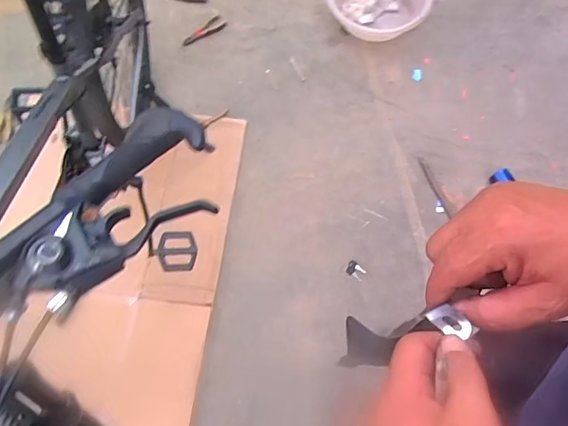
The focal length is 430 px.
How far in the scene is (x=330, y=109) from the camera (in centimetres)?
137.3

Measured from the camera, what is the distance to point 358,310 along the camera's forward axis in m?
1.20

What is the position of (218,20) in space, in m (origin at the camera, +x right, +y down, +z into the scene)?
(-0.218, -0.643, 1.449)

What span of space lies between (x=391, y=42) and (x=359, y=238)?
648 mm

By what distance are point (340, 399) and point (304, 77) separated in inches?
37.60

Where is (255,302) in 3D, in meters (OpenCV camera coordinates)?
(-0.079, 0.244, 1.189)

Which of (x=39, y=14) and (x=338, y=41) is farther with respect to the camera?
(x=338, y=41)

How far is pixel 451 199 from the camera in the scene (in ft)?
4.12

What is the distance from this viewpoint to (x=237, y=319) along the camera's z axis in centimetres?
117.7

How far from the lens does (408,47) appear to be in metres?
1.37

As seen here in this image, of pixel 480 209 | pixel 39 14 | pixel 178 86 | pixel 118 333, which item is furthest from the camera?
pixel 178 86

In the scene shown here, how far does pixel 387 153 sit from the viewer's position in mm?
1308

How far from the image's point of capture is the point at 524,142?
4.243ft

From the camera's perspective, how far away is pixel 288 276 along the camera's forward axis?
1210 mm

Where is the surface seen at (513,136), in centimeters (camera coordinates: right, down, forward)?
(69.0, -23.2, 130.2)

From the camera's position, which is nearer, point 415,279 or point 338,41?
point 415,279

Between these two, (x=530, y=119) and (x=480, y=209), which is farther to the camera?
(x=530, y=119)

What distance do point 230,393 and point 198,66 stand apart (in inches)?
38.77

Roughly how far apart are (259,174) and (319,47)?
488 mm

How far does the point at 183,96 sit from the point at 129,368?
2.630 feet

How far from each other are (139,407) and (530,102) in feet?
4.63

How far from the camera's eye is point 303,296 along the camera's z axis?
47.30 inches

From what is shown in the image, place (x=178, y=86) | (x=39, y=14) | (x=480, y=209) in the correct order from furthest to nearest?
1. (x=178, y=86)
2. (x=39, y=14)
3. (x=480, y=209)
